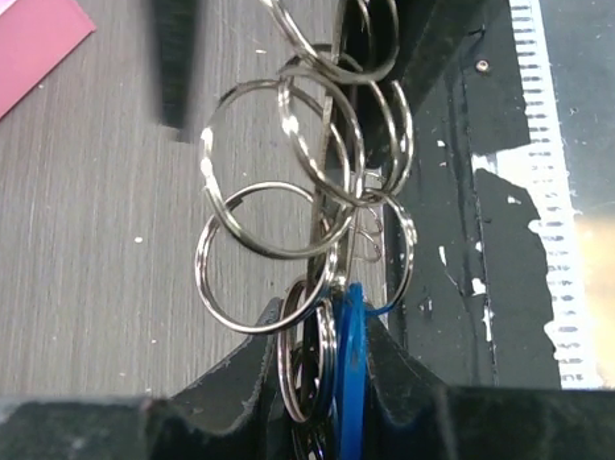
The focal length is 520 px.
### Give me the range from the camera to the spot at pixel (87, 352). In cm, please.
38.8 cm

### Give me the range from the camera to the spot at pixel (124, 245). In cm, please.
40.9 cm

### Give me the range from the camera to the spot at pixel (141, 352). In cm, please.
38.3 cm

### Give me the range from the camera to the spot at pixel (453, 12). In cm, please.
7.5 cm

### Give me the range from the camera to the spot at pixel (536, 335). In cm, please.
34.8 cm

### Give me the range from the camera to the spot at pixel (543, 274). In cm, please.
35.9 cm

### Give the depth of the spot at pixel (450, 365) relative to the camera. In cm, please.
35.2 cm

